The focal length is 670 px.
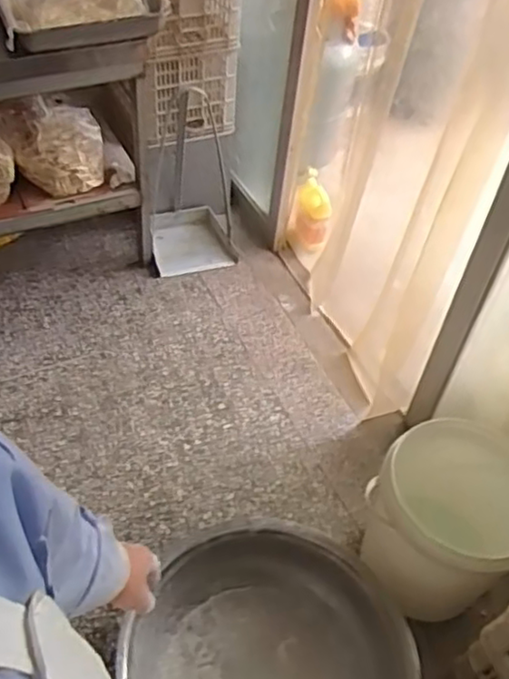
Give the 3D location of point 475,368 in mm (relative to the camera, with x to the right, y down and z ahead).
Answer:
(540, 71, 1673)

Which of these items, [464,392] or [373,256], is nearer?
[464,392]

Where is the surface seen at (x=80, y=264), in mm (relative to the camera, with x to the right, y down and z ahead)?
(-552, -236, 2075)

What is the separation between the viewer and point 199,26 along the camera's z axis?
1.915m

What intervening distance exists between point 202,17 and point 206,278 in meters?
0.757

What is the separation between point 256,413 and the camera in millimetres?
1816

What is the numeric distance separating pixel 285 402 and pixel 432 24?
0.979 m

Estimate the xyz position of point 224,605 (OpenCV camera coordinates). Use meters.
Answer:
(-0.065, 0.576, 1.432)

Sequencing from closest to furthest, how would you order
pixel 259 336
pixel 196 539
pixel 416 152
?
pixel 196 539 → pixel 259 336 → pixel 416 152

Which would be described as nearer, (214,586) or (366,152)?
(214,586)

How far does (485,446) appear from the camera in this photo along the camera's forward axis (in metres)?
1.452

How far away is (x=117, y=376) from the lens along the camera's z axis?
1.819 m

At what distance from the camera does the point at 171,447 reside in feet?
5.567

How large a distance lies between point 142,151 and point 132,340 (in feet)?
1.905

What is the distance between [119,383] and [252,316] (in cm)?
48.6

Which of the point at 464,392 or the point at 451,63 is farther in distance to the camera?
the point at 464,392

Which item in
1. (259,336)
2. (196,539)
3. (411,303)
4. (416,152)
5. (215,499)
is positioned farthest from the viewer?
(416,152)

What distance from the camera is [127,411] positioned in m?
1.744

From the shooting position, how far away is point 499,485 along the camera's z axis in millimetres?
1448

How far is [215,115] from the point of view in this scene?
7.105 feet

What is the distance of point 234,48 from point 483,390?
121.9 centimetres

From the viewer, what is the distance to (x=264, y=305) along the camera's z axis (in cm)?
210.1

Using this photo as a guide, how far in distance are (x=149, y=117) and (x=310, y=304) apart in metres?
0.746
